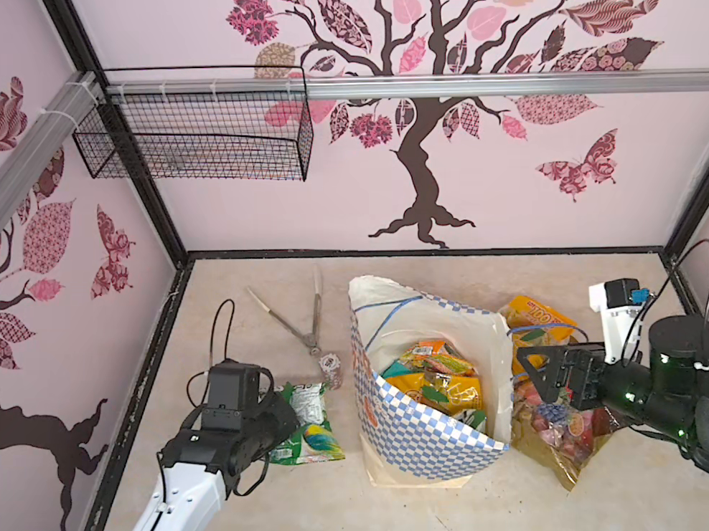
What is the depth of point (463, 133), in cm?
105.7
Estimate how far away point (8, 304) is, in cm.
74.9
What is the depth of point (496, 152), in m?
1.091
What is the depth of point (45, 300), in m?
0.825
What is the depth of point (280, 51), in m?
0.911
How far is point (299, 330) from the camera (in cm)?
109.4
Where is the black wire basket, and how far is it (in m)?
(181, 137), 1.241 m
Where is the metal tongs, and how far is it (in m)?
(313, 347), 1.057 m
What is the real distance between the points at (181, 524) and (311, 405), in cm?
35.8
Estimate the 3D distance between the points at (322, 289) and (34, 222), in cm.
53.7
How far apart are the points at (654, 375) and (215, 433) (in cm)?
47.8
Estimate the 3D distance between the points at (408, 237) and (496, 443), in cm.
65.7
